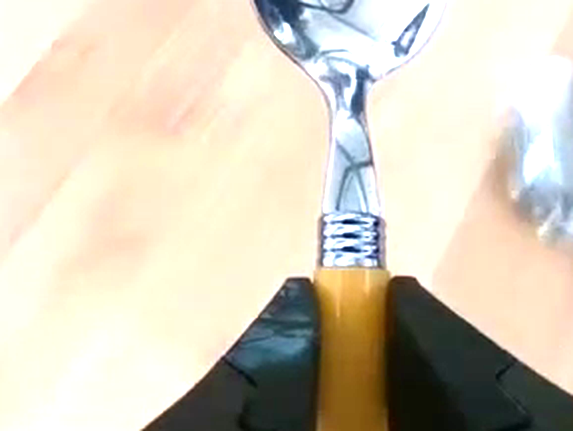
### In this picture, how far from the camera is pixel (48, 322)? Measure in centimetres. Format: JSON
{"answer_cm": 23.1}

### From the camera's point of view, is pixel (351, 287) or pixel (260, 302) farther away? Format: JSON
{"answer": "pixel (260, 302)"}

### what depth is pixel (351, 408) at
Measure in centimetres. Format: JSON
{"answer_cm": 9.2}

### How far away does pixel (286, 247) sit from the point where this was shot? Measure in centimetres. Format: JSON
{"answer_cm": 23.2}

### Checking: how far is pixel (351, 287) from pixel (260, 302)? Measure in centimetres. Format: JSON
{"answer_cm": 13.2}

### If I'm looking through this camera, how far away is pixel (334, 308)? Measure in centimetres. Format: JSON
{"answer_cm": 9.5}

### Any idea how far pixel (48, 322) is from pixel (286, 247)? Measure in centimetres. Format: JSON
{"answer_cm": 9.0}

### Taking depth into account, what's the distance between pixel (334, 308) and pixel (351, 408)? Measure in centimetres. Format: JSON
{"answer_cm": 1.4}

